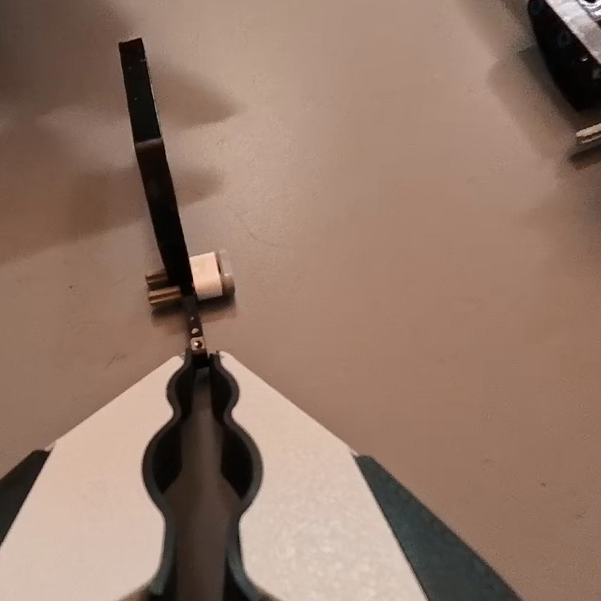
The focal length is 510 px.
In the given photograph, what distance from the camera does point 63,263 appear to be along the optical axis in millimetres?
165

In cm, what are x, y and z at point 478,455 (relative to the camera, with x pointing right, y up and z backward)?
(4.8, -4.5, -14.8)

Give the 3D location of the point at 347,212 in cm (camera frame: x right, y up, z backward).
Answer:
(1.3, 2.6, -18.1)

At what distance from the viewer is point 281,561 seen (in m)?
0.068

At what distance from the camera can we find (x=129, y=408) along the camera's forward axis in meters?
0.100

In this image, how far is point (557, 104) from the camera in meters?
0.205

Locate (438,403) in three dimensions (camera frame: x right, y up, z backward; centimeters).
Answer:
(3.9, -3.2, -15.4)

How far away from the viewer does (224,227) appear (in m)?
0.175

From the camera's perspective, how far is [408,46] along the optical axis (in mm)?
214

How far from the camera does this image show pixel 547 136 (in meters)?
0.199

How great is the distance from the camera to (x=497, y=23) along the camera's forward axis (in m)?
0.220

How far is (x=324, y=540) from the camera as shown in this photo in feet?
0.241
